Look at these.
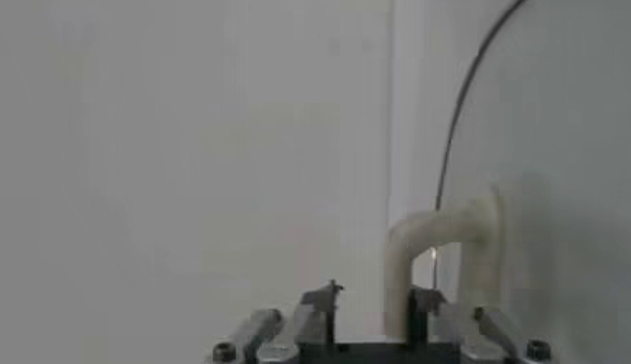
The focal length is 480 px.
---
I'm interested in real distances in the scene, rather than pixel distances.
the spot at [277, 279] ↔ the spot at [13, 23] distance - 37.5 centimeters
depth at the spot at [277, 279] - 56.4 centimeters
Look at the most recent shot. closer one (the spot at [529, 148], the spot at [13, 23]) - The spot at [529, 148]
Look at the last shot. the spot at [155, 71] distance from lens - 50.3 centimeters
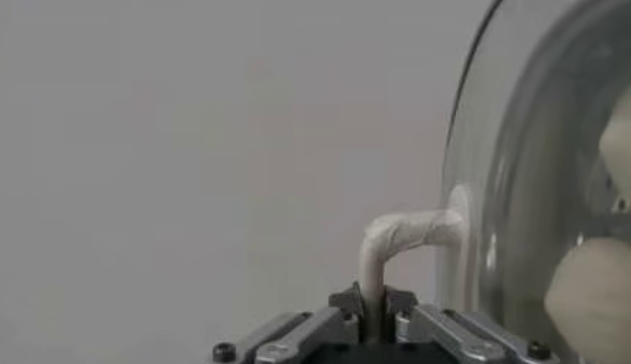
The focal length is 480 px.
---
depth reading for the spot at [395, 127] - 51.5 centimeters
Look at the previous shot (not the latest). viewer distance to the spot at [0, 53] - 48.2 centimeters
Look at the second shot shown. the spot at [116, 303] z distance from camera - 51.1 centimeters
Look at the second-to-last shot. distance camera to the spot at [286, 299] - 57.0 centimeters
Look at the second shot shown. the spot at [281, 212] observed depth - 51.5 centimeters
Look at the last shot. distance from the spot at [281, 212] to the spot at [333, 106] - 12.7 centimeters
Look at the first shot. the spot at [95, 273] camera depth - 53.2 centimeters
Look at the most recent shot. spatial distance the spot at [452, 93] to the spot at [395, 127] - 7.2 centimeters
